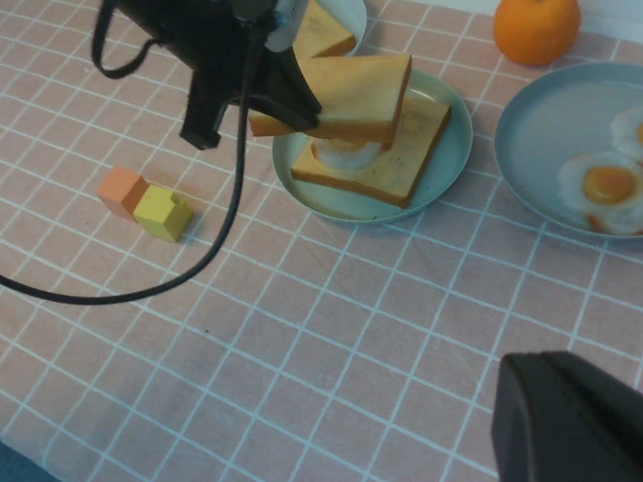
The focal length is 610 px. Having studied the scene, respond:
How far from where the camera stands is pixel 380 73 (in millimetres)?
493

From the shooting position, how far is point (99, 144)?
2.147 ft

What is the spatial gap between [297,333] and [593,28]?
1.393 ft

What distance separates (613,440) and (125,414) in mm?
466

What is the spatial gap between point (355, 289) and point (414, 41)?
297 mm

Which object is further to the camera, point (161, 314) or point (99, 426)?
point (161, 314)

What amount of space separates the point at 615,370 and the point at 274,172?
0.337 metres

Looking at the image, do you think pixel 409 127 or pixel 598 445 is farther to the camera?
pixel 409 127

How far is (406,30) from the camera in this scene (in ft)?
2.179

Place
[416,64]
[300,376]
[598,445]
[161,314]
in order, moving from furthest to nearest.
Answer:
[416,64] → [161,314] → [300,376] → [598,445]

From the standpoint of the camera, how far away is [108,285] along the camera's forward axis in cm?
55.9

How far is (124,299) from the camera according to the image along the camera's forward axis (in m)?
0.492

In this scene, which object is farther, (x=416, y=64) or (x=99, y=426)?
(x=416, y=64)

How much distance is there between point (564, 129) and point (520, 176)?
6.4cm

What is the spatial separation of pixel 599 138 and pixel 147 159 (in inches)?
17.08

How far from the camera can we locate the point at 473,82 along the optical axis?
610 millimetres

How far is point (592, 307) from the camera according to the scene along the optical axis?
0.472 meters

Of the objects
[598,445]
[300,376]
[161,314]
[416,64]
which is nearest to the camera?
[598,445]

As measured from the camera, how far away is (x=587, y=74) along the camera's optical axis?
57.5cm

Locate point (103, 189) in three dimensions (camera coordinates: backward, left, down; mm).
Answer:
(-577, 209, -50)

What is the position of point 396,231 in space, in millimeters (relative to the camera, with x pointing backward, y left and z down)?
(-536, -66, -8)

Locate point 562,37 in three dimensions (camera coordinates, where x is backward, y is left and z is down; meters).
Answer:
(-0.573, -0.220, -0.186)

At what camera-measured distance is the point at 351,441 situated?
0.448m
